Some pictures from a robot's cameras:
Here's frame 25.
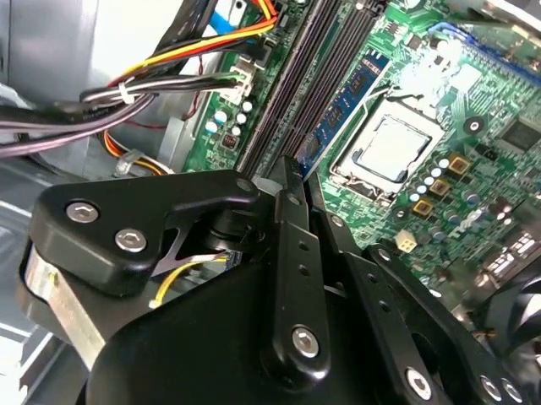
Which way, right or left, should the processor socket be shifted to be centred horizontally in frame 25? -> left
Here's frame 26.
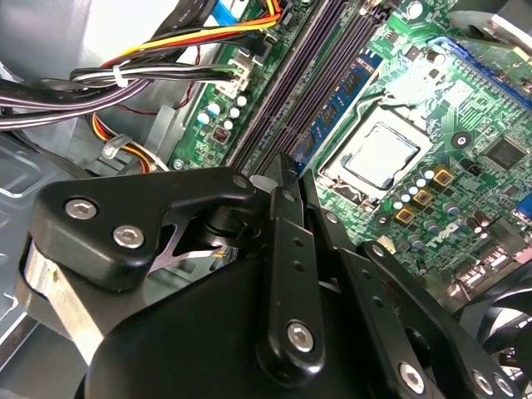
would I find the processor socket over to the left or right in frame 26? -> right
